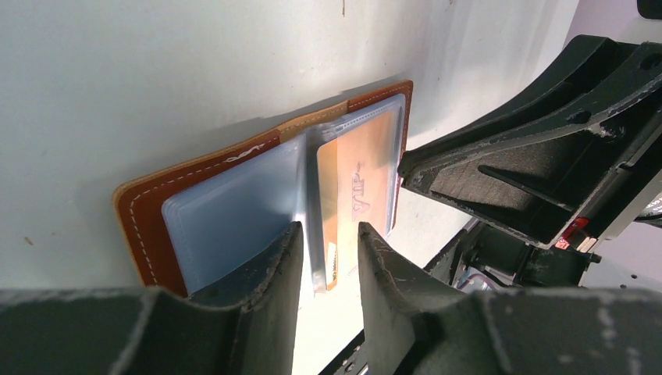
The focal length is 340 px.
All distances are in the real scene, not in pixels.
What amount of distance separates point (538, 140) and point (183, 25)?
151mm

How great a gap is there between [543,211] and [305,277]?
0.429 ft

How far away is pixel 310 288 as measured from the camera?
0.585 ft

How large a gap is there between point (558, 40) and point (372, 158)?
54.7 centimetres

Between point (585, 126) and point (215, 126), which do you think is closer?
point (215, 126)

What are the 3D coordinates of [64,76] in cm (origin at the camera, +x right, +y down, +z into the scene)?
(-5.9, -2.5, 7.4)

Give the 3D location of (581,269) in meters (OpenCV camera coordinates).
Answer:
(0.317, 0.102, 0.422)

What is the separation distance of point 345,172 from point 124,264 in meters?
0.093

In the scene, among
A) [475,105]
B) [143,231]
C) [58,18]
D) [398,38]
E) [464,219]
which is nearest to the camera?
[58,18]

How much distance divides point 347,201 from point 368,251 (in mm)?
60

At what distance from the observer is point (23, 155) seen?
0.073 meters

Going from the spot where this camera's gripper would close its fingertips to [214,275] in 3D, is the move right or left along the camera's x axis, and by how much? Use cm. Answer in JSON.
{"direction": "left", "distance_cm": 3.9}

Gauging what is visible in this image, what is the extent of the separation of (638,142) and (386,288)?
0.147 meters

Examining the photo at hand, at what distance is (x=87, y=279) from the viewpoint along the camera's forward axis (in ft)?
0.303

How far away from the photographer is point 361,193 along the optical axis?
174 millimetres

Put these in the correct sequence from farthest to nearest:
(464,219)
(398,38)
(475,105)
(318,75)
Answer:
(464,219), (475,105), (398,38), (318,75)

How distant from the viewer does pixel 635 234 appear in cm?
63.6

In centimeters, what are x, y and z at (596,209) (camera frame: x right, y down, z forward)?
(13.4, 1.1, 16.8)

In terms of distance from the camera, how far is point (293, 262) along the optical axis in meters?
0.108

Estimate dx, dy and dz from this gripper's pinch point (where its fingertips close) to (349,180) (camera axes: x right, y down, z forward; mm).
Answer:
(9, -22, 10)

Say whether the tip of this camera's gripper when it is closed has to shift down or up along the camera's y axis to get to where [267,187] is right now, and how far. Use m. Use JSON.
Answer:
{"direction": "up", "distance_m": 0.018}

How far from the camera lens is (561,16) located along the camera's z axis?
48.9 cm

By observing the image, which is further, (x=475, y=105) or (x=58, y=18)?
(x=475, y=105)

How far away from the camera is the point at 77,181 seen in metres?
0.082

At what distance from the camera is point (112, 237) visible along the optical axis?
0.094 metres

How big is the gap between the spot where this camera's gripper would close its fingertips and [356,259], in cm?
6.2

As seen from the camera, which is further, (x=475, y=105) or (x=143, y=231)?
(x=475, y=105)
